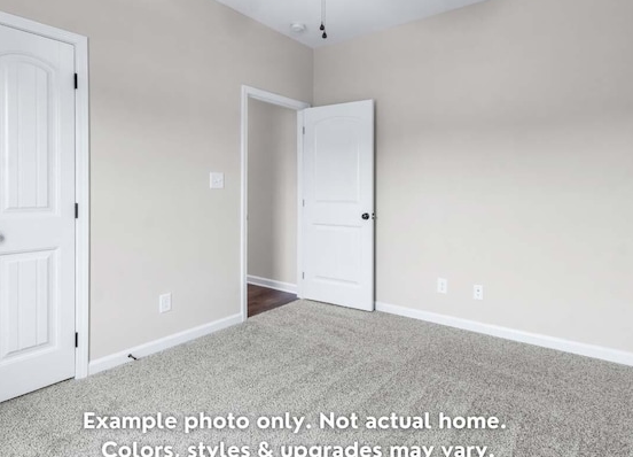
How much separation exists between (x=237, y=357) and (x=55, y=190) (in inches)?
62.2

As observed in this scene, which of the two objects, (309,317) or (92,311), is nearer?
(92,311)

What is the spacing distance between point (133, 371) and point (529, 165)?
318cm

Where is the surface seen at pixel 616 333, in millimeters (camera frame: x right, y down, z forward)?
(2076, 725, 2896)

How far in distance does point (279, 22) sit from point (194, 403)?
125 inches

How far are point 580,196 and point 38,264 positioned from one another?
141 inches

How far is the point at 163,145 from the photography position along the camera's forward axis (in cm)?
281

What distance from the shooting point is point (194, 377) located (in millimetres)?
2476

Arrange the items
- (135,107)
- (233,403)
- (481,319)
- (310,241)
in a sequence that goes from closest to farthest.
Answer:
(233,403), (135,107), (481,319), (310,241)

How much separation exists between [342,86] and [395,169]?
1061 millimetres

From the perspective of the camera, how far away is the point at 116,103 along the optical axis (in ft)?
8.26

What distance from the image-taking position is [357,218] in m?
3.91

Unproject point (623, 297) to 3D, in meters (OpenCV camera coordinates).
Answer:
(2.10, 0.47, 2.86)

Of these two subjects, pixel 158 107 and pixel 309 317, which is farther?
pixel 309 317

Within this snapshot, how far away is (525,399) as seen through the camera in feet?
7.66

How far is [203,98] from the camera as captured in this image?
10.1 ft

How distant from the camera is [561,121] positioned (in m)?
2.98

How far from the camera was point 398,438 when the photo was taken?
1935 millimetres

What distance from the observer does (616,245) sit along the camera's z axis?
2845 mm

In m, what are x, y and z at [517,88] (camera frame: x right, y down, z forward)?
(1.56, -1.09, 3.14)

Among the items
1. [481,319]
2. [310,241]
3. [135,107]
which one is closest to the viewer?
[135,107]

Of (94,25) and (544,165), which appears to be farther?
(544,165)

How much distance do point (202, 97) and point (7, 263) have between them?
1.75 m
